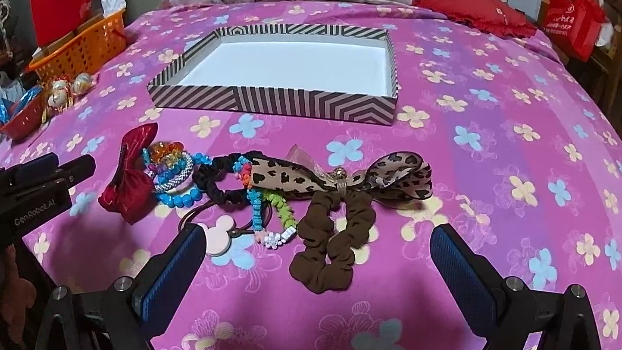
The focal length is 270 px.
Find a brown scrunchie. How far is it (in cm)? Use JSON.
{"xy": [310, 267], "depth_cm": 16.2}
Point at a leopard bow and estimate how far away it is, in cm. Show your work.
Position in the image: (398, 176)
Edges: (251, 169), (430, 176)
Size in the image = √((430 − 251)² + (176 − 169)²) = 179 px
Actual size ≈ 12.9 cm
Depth = focal length × actual size / size in the image = 270 × 12.9 / 179 = 19.5 cm
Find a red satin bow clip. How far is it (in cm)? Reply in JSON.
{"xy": [128, 195], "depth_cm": 19.9}
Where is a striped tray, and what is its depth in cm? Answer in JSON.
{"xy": [339, 106], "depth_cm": 27.8}
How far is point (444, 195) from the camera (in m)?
0.214
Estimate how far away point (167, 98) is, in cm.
31.7
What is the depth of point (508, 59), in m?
0.446
